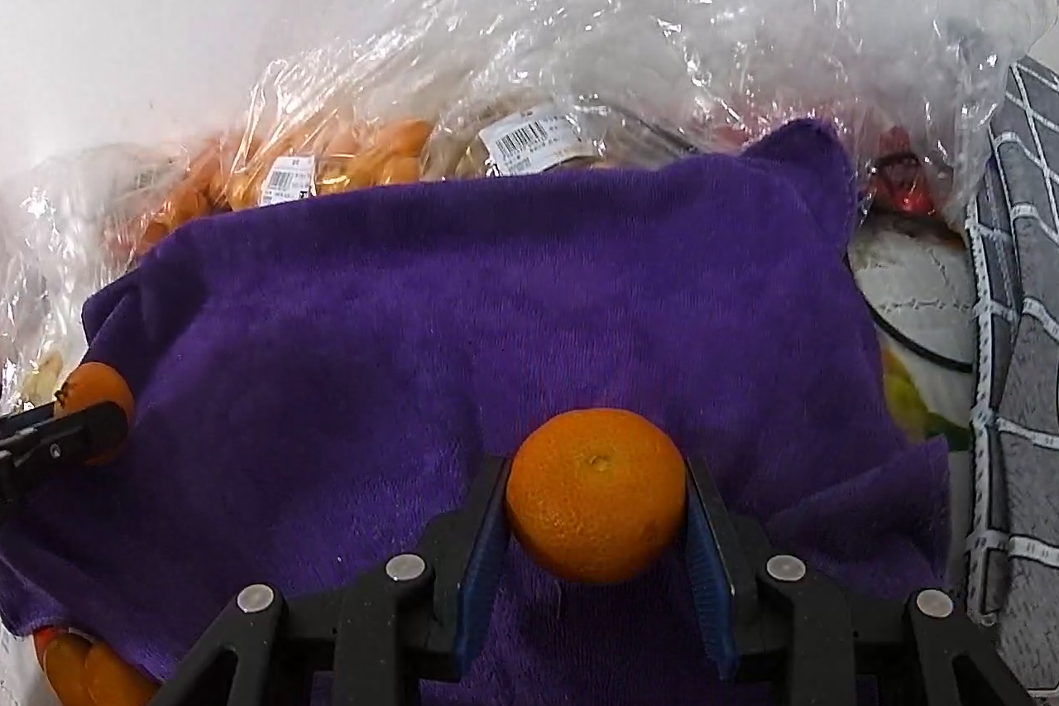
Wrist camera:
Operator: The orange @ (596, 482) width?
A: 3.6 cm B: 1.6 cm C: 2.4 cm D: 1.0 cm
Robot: A: 3.6 cm
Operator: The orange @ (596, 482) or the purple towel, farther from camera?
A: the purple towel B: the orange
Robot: A: the purple towel
